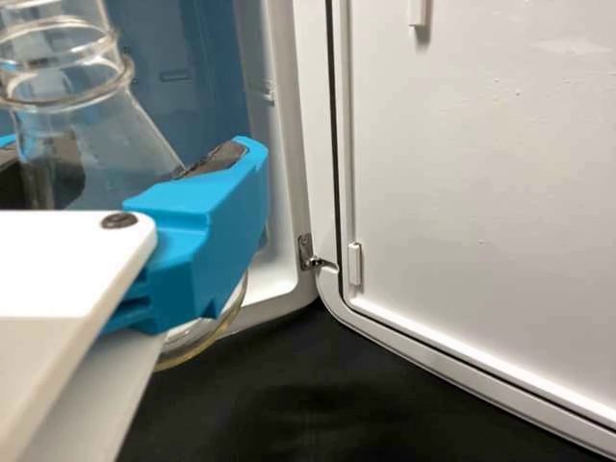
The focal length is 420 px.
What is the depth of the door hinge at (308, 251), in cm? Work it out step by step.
Actual span ≈ 2.9 cm
Edge pixels: (304, 234), (313, 268)
Apparent span = √((313 - 304)² + (268 - 234)²) = 35 px
Distance from the camera = focal length · actual span / apparent span = 420 · 2.9 / 35 = 34.8 cm
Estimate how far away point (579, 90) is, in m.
0.18
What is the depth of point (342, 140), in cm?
27.5
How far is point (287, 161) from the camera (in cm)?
31.1
